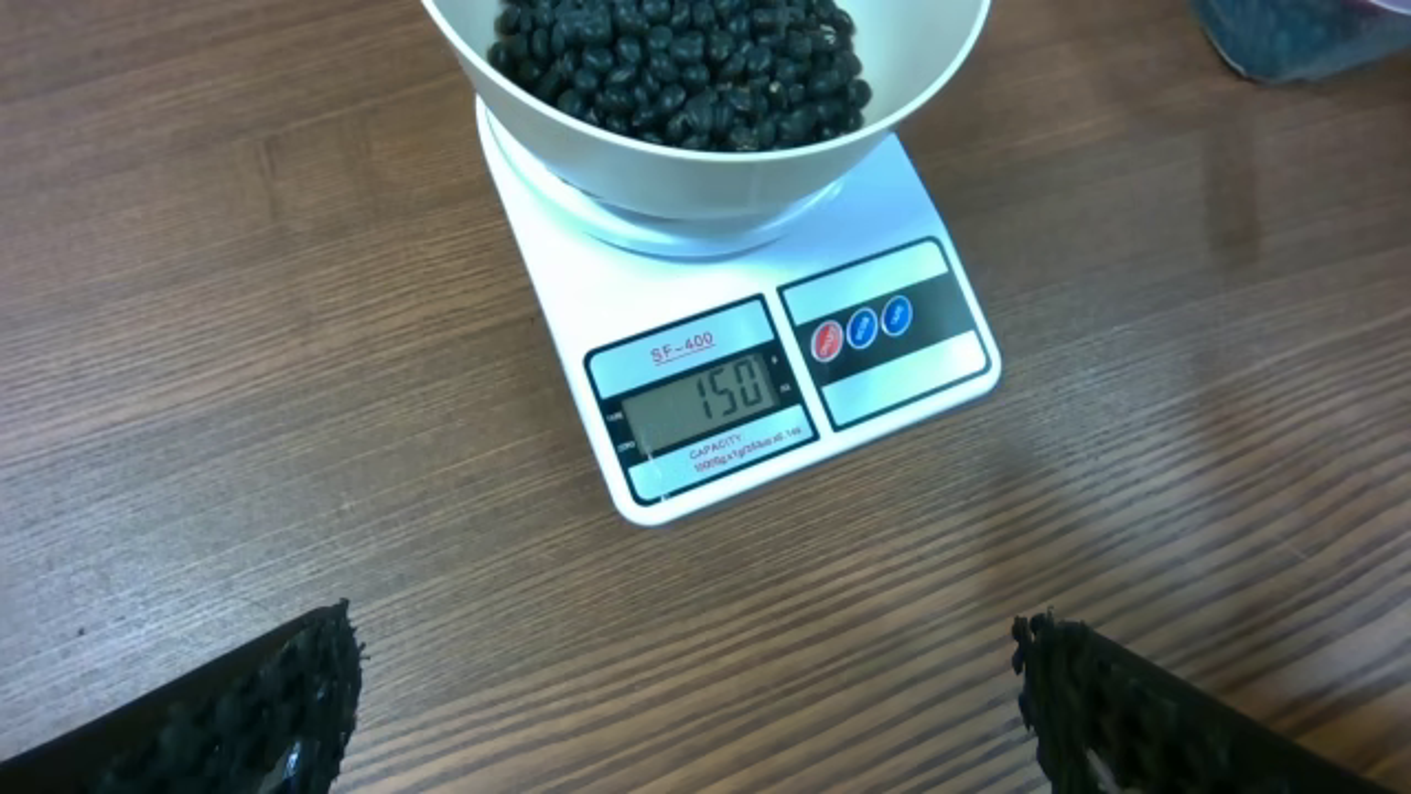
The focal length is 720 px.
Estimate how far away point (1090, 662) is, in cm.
8.5
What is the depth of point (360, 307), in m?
0.259
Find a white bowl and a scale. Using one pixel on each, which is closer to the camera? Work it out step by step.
White bowl: at (669, 184), depth: about 18.7 cm
Scale: at (772, 338), depth: about 25.2 cm
Comparison: 18.7 < 25.2
Closer to the camera: white bowl
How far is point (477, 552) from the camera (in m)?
0.241
